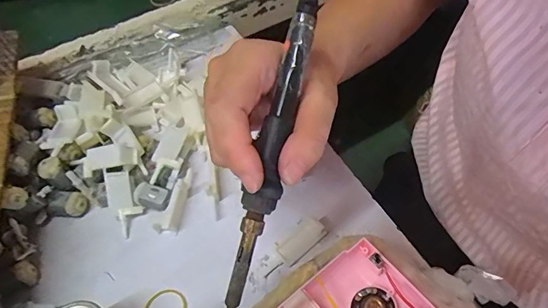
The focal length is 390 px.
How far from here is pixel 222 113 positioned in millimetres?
199

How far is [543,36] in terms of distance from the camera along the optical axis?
0.21 meters

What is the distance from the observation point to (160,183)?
34.8cm

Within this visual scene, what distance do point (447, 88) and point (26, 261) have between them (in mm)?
369

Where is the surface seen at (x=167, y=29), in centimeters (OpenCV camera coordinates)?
(-10.9, -13.0, 44.8)

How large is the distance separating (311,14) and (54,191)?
0.25 meters

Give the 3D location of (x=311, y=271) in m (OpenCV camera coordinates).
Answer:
(0.026, 0.078, 0.251)

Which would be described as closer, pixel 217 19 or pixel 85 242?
pixel 85 242

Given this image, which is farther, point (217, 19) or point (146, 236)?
point (217, 19)

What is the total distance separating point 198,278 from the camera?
0.30 meters

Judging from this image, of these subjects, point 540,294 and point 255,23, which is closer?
point 540,294

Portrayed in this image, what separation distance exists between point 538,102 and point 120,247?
0.32 metres

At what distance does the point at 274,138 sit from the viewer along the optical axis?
0.721 feet

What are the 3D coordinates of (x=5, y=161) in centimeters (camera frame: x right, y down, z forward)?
(-19.3, 0.8, 31.7)

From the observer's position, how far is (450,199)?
0.32 meters

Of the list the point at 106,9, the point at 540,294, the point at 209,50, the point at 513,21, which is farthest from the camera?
the point at 106,9

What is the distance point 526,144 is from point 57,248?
358mm

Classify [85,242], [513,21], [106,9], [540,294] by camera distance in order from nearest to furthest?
1. [513,21]
2. [540,294]
3. [85,242]
4. [106,9]

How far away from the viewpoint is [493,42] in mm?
224

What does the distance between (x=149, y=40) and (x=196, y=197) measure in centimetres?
19.6

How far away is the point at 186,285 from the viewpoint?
11.88 inches

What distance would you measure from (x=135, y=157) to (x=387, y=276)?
225mm

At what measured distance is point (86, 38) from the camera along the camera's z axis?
0.46m
